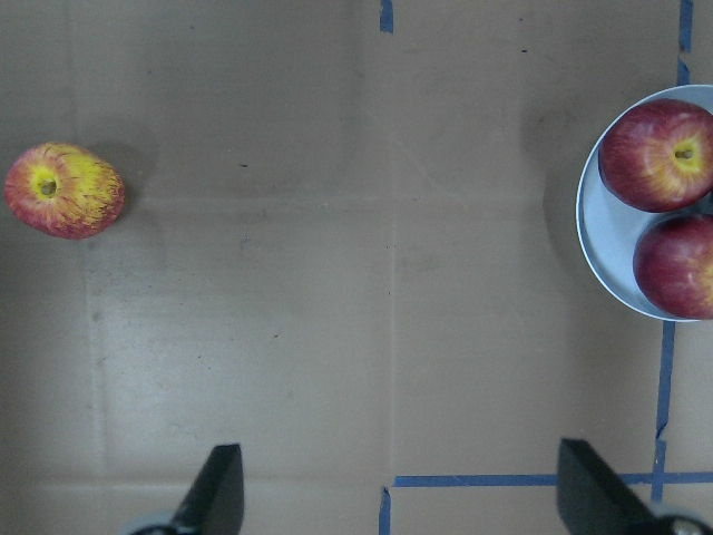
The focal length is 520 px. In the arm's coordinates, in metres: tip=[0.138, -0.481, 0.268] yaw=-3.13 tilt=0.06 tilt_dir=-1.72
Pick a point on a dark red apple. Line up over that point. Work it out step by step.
Dark red apple: at (657, 151)
Spot straight below the gripper: (373, 323)
Gap right in the image: about 0.191 m
Gap up in the image: about 0.126 m
Image right, in the arm's axes = (cos(yaw), sin(yaw)) = (cos(-3.13), sin(-3.13)) = (-1.000, -0.012)
Image up, in the arm's axes = (-sin(yaw), cos(yaw)) = (0.012, -1.000)
Move = gap right * image right + gap up * image up = 0.191 * (-1.000, -0.012) + 0.126 * (0.012, -1.000) = (-0.189, -0.128) m
New position = tip + move = (0.138, -0.481) + (-0.189, -0.128) = (-0.051, -0.609) m
Length of the move = sqrt((-0.189)^2 + (-0.128)^2) = 0.228 m
Lined up before moving (within 0.02 m)? 0.228 >= 0.02, so no
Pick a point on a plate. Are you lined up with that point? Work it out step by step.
Plate: at (609, 227)
Spot straight below the gripper: (373, 323)
Gap right in the image: about 0.190 m
Gap up in the image: about 0.076 m
Image right, in the arm's axes = (cos(yaw), sin(yaw)) = (cos(-3.13), sin(-3.13)) = (-1.000, -0.012)
Image up, in the arm's axes = (-sin(yaw), cos(yaw)) = (0.012, -1.000)
Move = gap right * image right + gap up * image up = 0.190 * (-1.000, -0.012) + 0.076 * (0.012, -1.000) = (-0.189, -0.078) m
New position = tip + move = (0.138, -0.481) + (-0.189, -0.078) = (-0.051, -0.559) m
Length of the move = sqrt((-0.189)^2 + (-0.078)^2) = 0.204 m
Lined up (within 0.02 m)? 0.204 >= 0.02, so no
